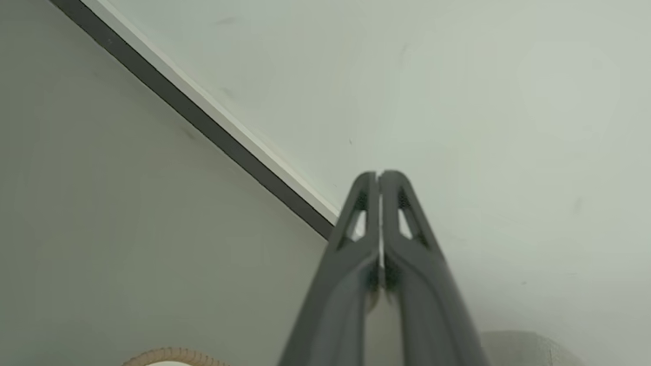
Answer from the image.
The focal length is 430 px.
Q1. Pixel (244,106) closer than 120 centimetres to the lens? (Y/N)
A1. Y.

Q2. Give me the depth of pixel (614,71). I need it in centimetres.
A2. 55.9 centimetres.

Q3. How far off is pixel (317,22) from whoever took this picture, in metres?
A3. 0.606 metres.

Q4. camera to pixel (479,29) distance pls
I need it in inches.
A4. 22.2 inches.

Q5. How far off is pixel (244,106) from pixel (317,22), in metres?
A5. 0.199 metres.

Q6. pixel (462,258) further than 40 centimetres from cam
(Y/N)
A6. Y.

